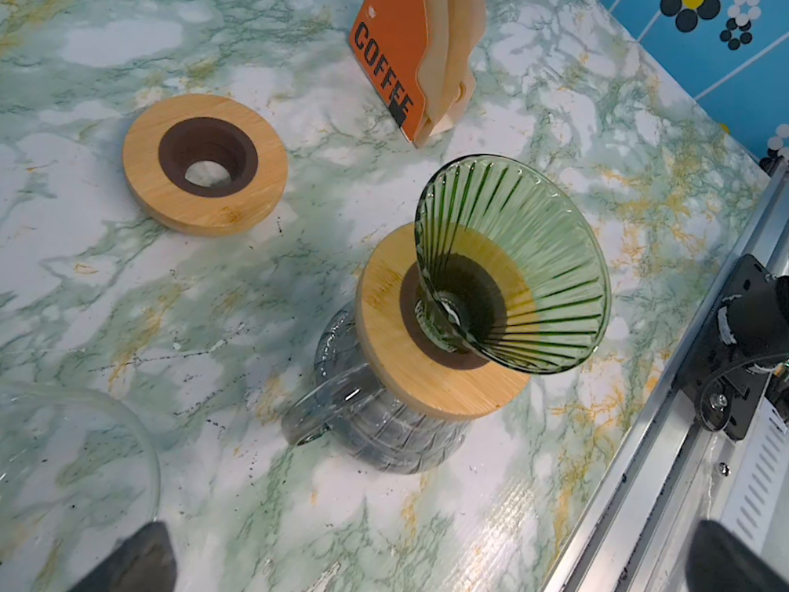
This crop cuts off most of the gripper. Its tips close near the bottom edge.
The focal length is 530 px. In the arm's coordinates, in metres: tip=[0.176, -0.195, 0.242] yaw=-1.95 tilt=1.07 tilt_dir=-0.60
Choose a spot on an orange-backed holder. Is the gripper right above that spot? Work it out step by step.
Orange-backed holder: at (419, 26)
Going straight down, the gripper lands at: (256, 586)
Gap right in the picture ~ 0.053 m
Gap up in the picture ~ 0.340 m
Picture right, in the arm's axes = (cos(yaw), sin(yaw)) = (cos(-1.95), sin(-1.95)) = (-0.370, -0.929)
Picture up, in the arm's axes = (-sin(yaw), cos(yaw)) = (0.929, -0.370)
Move = gap right * picture right + gap up * picture up = 0.053 * (-0.370, -0.929) + 0.340 * (0.929, -0.370) = (0.296, -0.175) m
New position = tip + move = (0.176, -0.195) + (0.296, -0.175) = (0.472, -0.370) m
Distance to move = sqrt(0.296**2 + (-0.175)**2) = 0.344 m
Lined up (within 0.02 m)? 0.344 >= 0.02, so no
